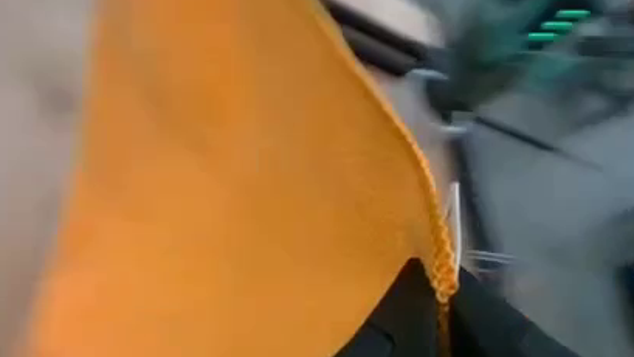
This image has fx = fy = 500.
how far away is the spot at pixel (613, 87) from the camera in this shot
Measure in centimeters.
348 cm.
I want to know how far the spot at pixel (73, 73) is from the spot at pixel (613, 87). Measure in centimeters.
388 cm.
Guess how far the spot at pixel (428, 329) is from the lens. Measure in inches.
3 in.
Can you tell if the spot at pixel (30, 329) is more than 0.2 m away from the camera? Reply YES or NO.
YES.
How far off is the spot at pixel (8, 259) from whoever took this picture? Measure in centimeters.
37 cm.
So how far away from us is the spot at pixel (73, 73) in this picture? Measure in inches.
19 in.
